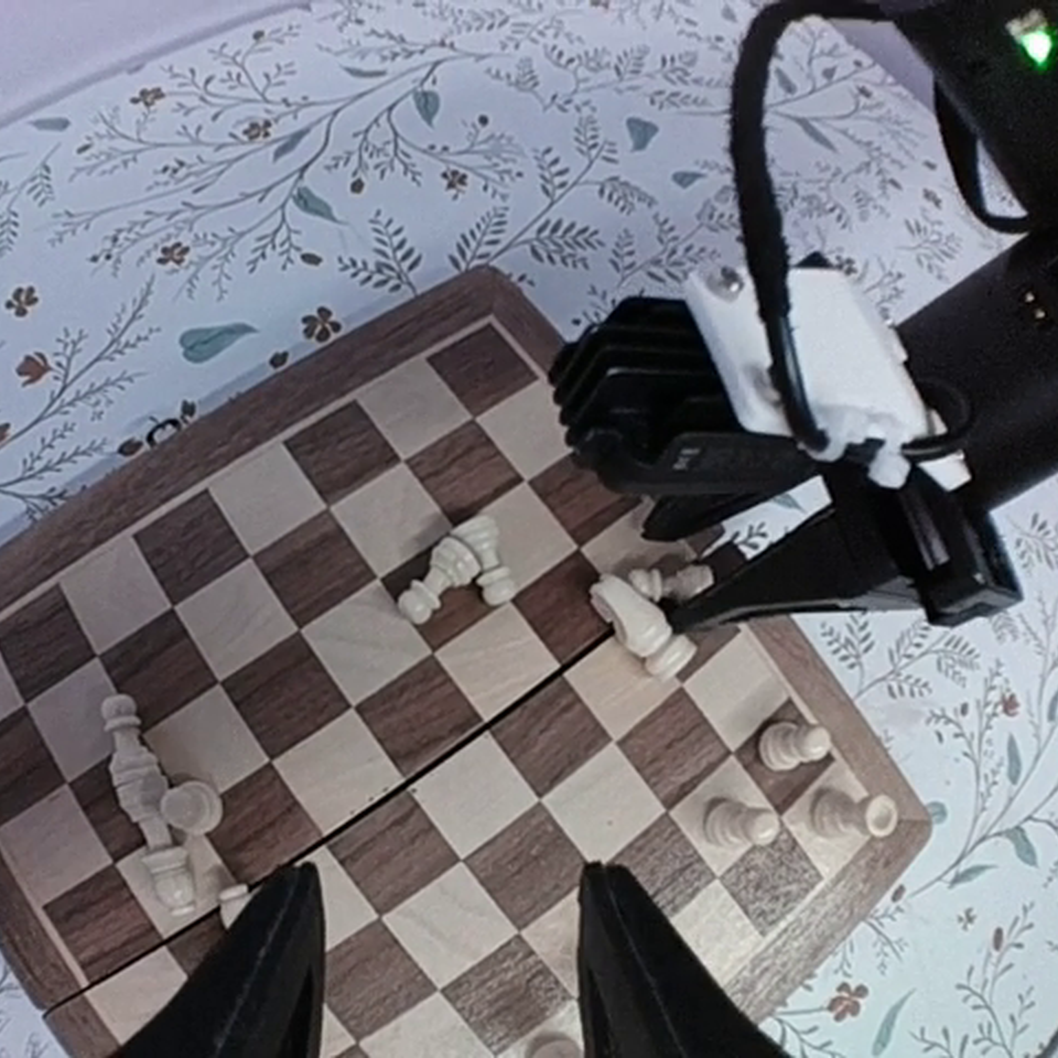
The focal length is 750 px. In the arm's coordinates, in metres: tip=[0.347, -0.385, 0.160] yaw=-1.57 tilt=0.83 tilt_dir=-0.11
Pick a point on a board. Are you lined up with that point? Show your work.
Board: at (219, 585)
Where the gripper would land if lowered vertically: (406, 845)
Error right in the picture: about -0.062 m
Error up in the picture: about 0.080 m
Picture right, in the arm's axes = (cos(yaw), sin(yaw)) = (cos(-1.57), sin(-1.57)) = (0.001, -1.000)
Picture up, in the arm's axes = (-sin(yaw), cos(yaw)) = (1.000, 0.001)
Move = error right * picture right + error up * picture up = -0.062 * (0.001, -1.000) + 0.080 * (1.000, 0.001) = (0.080, 0.062) m
Target = tip + move = (0.347, -0.385) + (0.080, 0.062) = (0.427, -0.323) m
Length of the move = sqrt(0.080^2 + 0.062^2) = 0.101 m
Lined up (within 0.02 m)? 0.101 >= 0.02, so no
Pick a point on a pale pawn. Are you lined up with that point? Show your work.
Pale pawn: at (787, 743)
Where the gripper would land if lowered vertically: (406, 845)
Error right in the picture: about 0.122 m
Error up in the picture: about 0.027 m
Picture right, in the arm's axes = (cos(yaw), sin(yaw)) = (cos(-1.57), sin(-1.57)) = (0.001, -1.000)
Picture up, in the arm's axes = (-sin(yaw), cos(yaw)) = (1.000, 0.001)
Move = error right * picture right + error up * picture up = 0.122 * (0.001, -1.000) + 0.027 * (1.000, 0.001) = (0.027, -0.122) m
Target = tip + move = (0.347, -0.385) + (0.027, -0.122) = (0.374, -0.507) m
Length of the move = sqrt(0.027^2 + (-0.122)^2) = 0.125 m
Lined up (within 0.02 m)? 0.125 >= 0.02, so no
